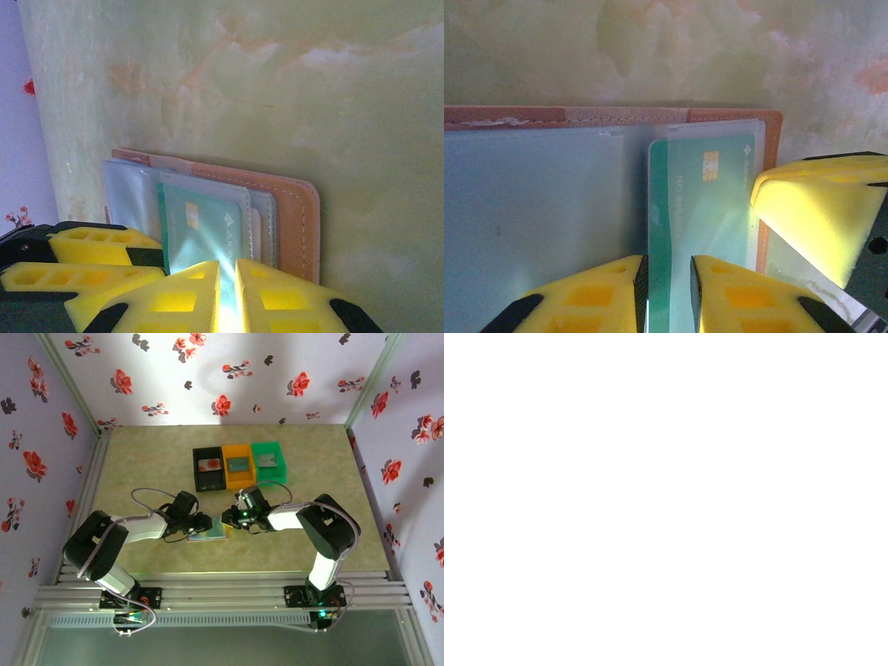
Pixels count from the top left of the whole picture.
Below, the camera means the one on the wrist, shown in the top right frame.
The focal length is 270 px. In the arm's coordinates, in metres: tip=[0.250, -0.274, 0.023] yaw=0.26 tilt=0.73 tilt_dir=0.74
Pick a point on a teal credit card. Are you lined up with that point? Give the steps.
Teal credit card: at (711, 188)
Going straight down, the gripper lands at: (668, 251)
Gap right in the image ≈ 0.020 m
Gap up in the image ≈ 0.021 m
Image right, in the arm's axes = (cos(yaw), sin(yaw)) = (cos(0.26), sin(0.26)) = (0.966, 0.257)
Image up, in the arm's axes = (-sin(yaw), cos(yaw)) = (-0.257, 0.966)
Move = gap right · image right + gap up · image up = 0.020 · (0.966, 0.257) + 0.021 · (-0.257, 0.966) = (0.014, 0.025) m
Target = tip + move = (0.250, -0.274) + (0.014, 0.025) = (0.264, -0.249) m
Distance to move = √(0.014² + 0.025²) = 0.029 m
Lined up (within 0.02 m)? 0.029 ≥ 0.02, so no
